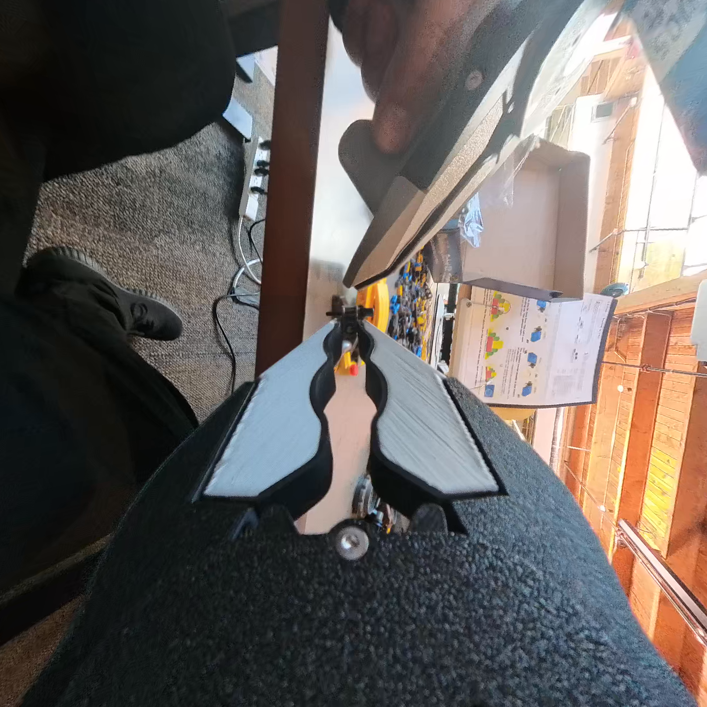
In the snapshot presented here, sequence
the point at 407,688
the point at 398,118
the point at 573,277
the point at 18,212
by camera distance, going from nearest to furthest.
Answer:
the point at 407,688, the point at 398,118, the point at 18,212, the point at 573,277

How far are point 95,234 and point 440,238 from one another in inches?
28.00

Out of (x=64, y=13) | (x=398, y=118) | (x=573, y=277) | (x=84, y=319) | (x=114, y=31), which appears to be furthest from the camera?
(x=573, y=277)

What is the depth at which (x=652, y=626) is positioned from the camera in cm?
365.1

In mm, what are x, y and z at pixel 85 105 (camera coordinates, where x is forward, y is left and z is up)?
(225, 203, 188)

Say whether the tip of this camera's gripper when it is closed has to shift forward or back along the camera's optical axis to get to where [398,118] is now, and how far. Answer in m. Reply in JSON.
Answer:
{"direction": "back", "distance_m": 0.028}

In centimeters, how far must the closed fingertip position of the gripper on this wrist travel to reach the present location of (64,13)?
24.9

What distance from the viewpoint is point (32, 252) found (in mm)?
544

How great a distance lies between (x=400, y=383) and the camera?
9.5cm

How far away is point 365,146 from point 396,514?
42.6 cm

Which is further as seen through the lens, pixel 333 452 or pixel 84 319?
pixel 84 319

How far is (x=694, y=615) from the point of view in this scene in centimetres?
284.9

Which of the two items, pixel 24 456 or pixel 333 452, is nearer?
pixel 24 456

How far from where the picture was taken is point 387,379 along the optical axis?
97 mm

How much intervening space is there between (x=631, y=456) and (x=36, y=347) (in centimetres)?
649.8

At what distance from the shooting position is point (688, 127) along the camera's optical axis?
11.9cm

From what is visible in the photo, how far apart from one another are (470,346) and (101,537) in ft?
2.151

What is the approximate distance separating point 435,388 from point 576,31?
13.7 centimetres

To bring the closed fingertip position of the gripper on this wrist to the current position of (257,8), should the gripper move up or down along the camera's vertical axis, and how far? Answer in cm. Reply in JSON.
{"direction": "up", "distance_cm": 64.9}

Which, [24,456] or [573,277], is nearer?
[24,456]

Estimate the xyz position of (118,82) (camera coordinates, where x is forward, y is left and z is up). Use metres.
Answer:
(0.221, 0.175, 0.202)

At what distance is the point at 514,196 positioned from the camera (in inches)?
25.02

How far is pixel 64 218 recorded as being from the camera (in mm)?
583

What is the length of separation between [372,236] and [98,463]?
0.673ft

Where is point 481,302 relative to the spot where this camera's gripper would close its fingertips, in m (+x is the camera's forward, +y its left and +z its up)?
(0.507, -0.284, 0.100)

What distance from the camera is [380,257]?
153 mm

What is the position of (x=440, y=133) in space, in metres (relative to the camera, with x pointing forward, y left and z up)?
(0.113, -0.033, 0.083)
